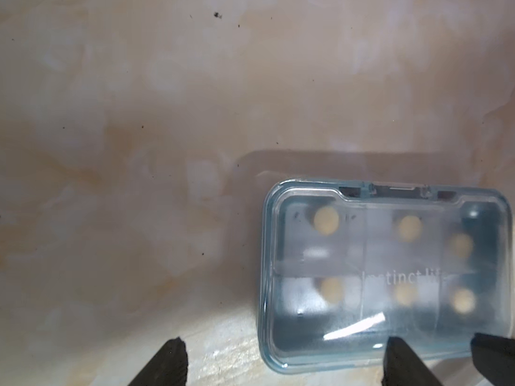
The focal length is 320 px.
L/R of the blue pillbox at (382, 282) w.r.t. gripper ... Right
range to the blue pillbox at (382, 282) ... 14 cm
